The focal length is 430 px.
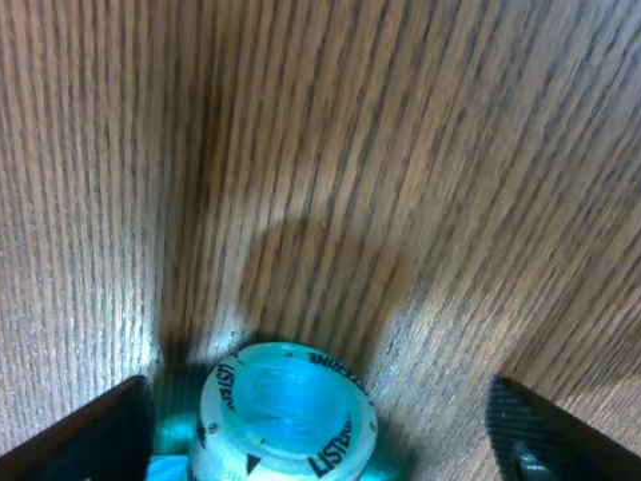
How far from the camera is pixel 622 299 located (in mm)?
83

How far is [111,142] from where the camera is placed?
8.3 cm

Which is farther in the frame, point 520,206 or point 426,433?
point 426,433

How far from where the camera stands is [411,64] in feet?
0.23

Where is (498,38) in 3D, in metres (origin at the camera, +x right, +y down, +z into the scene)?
(0.028, -0.032, 0.067)

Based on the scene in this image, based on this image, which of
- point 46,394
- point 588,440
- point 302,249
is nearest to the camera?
point 588,440

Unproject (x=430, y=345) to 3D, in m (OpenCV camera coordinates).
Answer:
(0.024, 0.023, 0.093)

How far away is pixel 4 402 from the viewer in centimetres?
11.7

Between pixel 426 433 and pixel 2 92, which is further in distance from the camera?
pixel 426 433

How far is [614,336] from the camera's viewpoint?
86 mm

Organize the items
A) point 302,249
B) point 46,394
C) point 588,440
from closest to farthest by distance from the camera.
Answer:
point 588,440 < point 302,249 < point 46,394

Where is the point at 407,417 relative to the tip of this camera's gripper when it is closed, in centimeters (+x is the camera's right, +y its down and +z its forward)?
(1.9, 0.7, 0.7)

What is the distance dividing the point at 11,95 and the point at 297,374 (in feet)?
0.25

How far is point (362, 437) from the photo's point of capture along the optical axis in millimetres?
81

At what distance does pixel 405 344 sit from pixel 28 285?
0.281ft

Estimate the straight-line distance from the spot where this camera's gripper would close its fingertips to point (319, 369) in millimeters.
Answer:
10

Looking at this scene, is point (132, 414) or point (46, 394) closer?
point (132, 414)

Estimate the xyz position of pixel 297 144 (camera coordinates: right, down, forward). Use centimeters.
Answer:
(-0.4, -1.7, 7.8)

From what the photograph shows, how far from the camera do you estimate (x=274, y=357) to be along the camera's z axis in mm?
90

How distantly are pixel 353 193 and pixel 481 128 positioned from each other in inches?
0.98

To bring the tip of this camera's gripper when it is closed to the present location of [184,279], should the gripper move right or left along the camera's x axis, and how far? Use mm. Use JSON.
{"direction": "left", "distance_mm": 31}

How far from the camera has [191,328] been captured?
0.10m

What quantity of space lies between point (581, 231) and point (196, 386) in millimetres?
91

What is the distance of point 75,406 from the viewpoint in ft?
0.38

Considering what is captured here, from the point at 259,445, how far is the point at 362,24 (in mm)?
73

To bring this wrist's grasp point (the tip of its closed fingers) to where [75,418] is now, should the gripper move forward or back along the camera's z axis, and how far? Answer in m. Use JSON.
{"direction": "back", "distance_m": 0.023}
